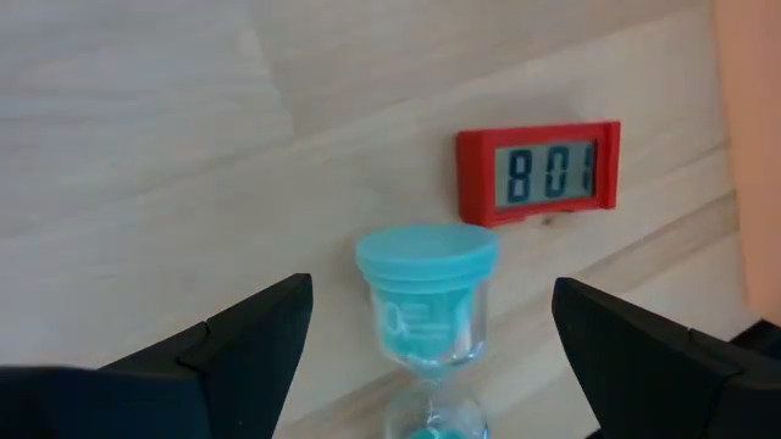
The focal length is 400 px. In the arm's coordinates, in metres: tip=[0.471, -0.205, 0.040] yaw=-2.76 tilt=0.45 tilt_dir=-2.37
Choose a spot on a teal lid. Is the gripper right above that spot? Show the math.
Teal lid: at (421, 251)
Where the gripper would land: (418, 284)
Offset right in the picture ≈ 0.004 m
Offset up in the picture ≈ 0.008 m
Picture right, in the arm's axes = (cos(yaw), sin(yaw)) = (cos(-2.76), sin(-2.76)) = (-0.928, -0.372)
Picture up, in the arm's axes = (-sin(yaw), cos(yaw)) = (0.372, -0.928)
Move = offset right * picture right + offset up * picture up = 0.004 * (-0.928, -0.372) + 0.008 * (0.372, -0.928) = (-0.001, -0.009) m
Target = tip + move = (0.471, -0.205) + (-0.001, -0.009) = (0.470, -0.214) m
Length of the move = sqrt((-0.001)^2 + (-0.009)^2) = 0.009 m
Lined up (within 0.02 m)? 0.009 < 0.02, so yes
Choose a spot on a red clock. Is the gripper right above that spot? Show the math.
Red clock: at (538, 170)
Where the gripper would land: (418, 284)
Offset right in the picture ≈ 0.057 m
Offset up in the picture ≈ 0.031 m
Picture right, in the arm's axes = (cos(yaw), sin(yaw)) = (cos(-2.76), sin(-2.76)) = (-0.928, -0.372)
Picture up, in the arm's axes = (-sin(yaw), cos(yaw)) = (0.372, -0.928)
Move = offset right * picture right + offset up * picture up = 0.057 * (-0.928, -0.372) + 0.031 * (0.372, -0.928) = (-0.041, -0.050) m
Target = tip + move = (0.471, -0.205) + (-0.041, -0.050) = (0.430, -0.255) m
Length of the move = sqrt((-0.041)^2 + (-0.050)^2) = 0.065 m
Lined up (within 0.02 m)? 0.065 >= 0.02, so no
